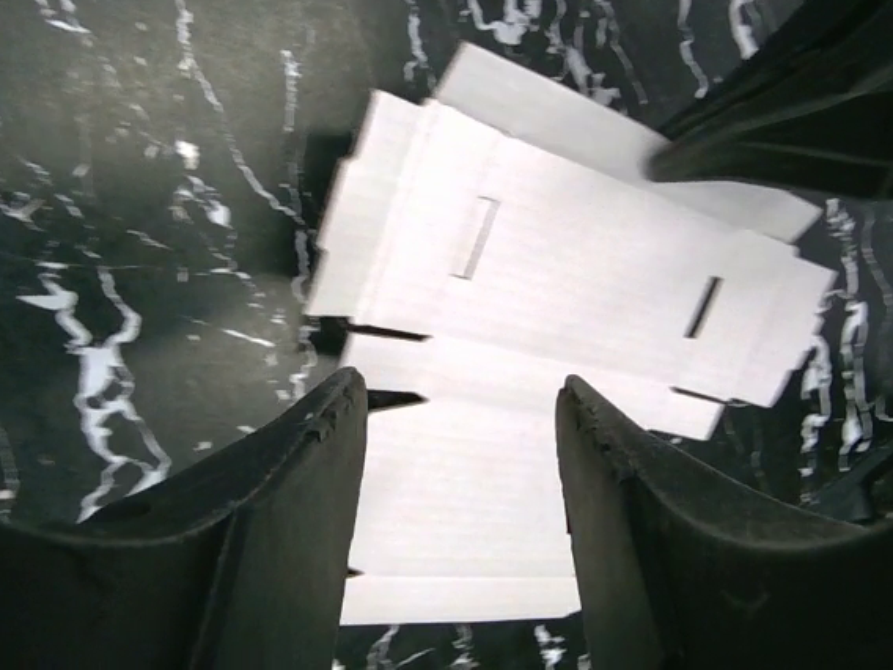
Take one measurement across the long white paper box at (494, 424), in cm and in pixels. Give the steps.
Actual span ≈ 22.6 cm
Edge pixels: (401, 622), (636, 124)
Span in pixels = √((636 - 401)² + (622 - 124)²) = 551 px
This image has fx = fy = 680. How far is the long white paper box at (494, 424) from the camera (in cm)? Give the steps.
Distance = focal length × actual span / span in pixels = 680 × 22.6 / 551 = 27.9 cm
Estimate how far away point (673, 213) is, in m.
0.277
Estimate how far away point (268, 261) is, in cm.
24.1
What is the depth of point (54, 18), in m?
0.199
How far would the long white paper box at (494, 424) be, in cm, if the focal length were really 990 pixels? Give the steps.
Distance = focal length × actual span / span in pixels = 990 × 22.6 / 551 = 40.6 cm
